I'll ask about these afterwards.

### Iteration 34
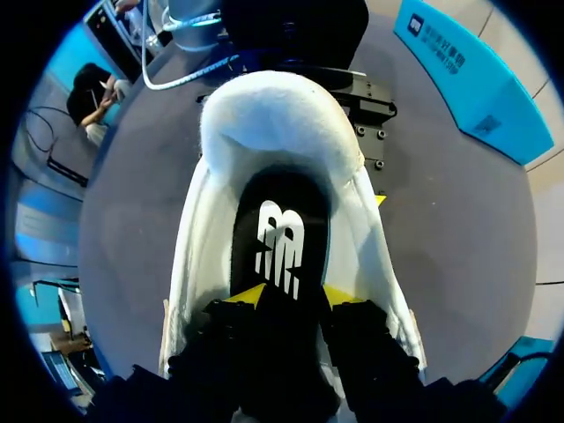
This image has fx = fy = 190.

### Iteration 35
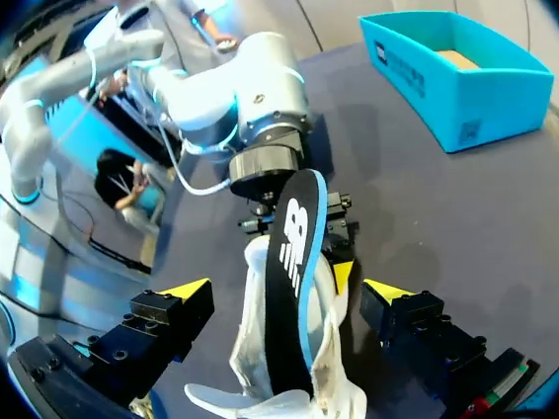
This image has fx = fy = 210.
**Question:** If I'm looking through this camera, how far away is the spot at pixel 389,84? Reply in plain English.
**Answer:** The depth is 351 millimeters.

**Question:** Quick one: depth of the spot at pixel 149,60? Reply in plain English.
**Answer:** 366 millimeters from the camera.

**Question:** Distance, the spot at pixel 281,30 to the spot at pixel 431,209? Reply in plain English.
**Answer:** ~1713 millimeters

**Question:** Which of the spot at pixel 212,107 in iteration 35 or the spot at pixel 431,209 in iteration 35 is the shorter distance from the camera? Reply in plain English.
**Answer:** The spot at pixel 431,209 in iteration 35, I think.

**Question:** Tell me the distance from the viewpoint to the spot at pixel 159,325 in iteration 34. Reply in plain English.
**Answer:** Estimated at 134 millimeters.

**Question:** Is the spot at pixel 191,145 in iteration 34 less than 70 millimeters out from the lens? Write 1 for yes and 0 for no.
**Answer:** 0

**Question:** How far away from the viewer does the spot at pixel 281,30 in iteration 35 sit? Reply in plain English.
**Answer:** I'd estimate 1181 millimeters.

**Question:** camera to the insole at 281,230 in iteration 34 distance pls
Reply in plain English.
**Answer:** Estimated at 106 millimeters.

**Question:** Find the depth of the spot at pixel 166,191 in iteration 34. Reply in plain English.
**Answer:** I'd say 162 millimeters.

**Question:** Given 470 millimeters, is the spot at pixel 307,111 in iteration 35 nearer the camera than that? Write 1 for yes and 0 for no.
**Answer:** 1

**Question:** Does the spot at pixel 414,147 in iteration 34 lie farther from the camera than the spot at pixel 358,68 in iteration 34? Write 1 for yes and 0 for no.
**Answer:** 0

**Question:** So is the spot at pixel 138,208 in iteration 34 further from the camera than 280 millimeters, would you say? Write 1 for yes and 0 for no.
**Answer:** 0

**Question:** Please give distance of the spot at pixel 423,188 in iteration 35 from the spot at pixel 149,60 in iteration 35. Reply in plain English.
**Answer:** Somewhere around 670 millimeters.

